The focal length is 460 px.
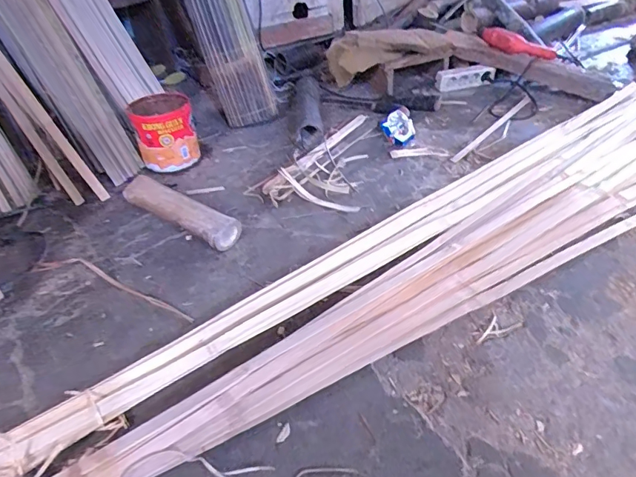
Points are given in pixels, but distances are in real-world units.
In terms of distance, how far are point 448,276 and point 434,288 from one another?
41mm

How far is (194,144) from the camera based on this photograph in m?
1.25

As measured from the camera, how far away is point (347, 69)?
149.6 cm

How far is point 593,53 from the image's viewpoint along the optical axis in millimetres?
1683

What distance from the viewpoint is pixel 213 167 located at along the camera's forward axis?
1265 millimetres

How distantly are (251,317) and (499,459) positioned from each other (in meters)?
0.41

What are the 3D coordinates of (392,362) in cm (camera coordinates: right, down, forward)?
(11.6, 19.3, 70.7)

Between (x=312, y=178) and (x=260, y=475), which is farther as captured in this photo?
(x=312, y=178)

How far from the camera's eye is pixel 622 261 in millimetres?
848

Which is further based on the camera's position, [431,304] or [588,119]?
[588,119]

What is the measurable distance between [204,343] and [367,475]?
30.8cm

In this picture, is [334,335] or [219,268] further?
[219,268]

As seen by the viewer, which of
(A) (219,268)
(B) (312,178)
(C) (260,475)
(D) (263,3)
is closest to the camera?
(C) (260,475)

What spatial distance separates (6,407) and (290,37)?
1479mm

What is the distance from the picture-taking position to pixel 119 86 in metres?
1.86

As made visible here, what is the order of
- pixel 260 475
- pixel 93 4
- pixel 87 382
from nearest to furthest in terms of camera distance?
pixel 260 475 → pixel 87 382 → pixel 93 4

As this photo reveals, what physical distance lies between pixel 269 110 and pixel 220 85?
15.7cm

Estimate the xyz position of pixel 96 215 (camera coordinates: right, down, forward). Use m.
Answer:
(-0.528, -0.054, 1.086)

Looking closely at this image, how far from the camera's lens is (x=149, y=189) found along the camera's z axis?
1.05 meters

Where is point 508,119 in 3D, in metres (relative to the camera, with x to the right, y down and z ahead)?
(0.540, -0.338, 1.293)

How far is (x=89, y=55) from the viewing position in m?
1.62

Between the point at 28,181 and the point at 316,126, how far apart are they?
2.533 feet

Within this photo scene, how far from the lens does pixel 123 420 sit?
642mm
